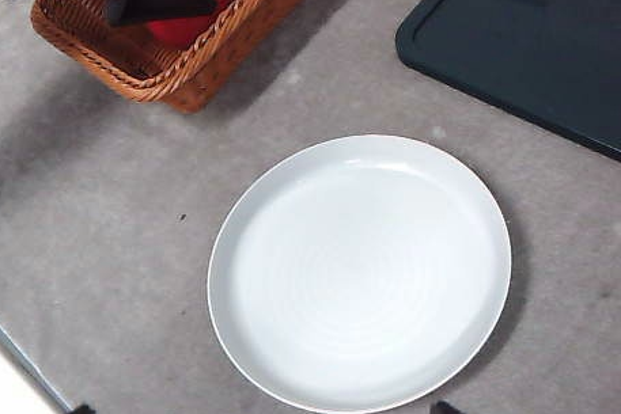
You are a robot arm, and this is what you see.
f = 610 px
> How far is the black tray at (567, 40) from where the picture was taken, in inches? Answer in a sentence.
Measured from the camera, the black tray at (567, 40) is 15.6 inches away.
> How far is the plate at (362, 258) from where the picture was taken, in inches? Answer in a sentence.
Measured from the camera, the plate at (362, 258) is 15.2 inches away.
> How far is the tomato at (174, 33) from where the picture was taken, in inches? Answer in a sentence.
Measured from the camera, the tomato at (174, 33) is 18.7 inches away.
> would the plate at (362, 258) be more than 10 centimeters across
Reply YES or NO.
YES.
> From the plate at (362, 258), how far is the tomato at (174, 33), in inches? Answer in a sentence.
The estimated distance from the tomato at (174, 33) to the plate at (362, 258) is 9.4 inches.
